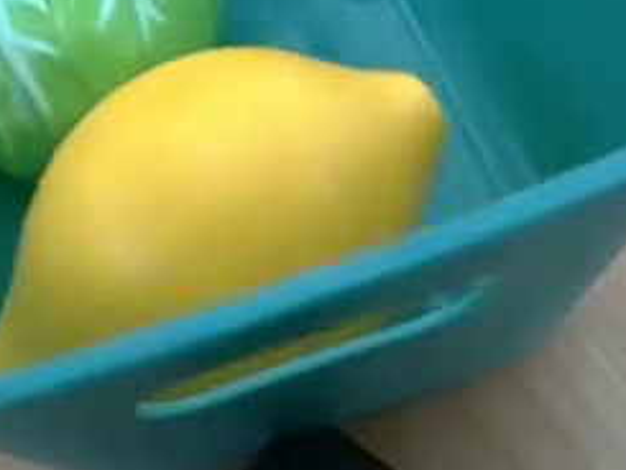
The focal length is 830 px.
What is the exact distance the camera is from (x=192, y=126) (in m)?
0.091

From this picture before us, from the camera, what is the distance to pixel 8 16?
0.110 metres

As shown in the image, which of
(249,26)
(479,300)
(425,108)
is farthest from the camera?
(249,26)

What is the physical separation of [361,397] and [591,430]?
1.30 inches

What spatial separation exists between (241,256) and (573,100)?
0.182 ft

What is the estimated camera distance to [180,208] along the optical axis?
0.087 m

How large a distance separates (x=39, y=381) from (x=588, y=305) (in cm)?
8.4

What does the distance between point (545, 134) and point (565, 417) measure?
41mm

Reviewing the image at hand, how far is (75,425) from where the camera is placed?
0.073m

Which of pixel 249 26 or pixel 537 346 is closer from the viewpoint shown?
pixel 537 346

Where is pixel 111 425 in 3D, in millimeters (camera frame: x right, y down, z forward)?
(-19, 18, 76)

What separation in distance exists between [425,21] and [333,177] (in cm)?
6.7

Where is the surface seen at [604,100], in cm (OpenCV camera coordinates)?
(3.6, -1.6, 11.0)

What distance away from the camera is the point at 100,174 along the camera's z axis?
8.9cm

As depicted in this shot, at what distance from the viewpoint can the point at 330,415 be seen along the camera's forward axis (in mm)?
102

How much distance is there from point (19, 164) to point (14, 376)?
2.42 inches

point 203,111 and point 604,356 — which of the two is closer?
point 203,111

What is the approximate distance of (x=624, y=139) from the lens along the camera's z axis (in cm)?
10.6

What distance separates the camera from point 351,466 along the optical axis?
3.57 inches

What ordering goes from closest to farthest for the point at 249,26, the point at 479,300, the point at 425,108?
the point at 479,300
the point at 425,108
the point at 249,26

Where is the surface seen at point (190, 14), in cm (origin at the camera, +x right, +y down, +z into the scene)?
(-1.8, -3.2, 12.2)

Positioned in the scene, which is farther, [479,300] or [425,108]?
[425,108]

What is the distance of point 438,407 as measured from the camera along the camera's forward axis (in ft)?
0.373
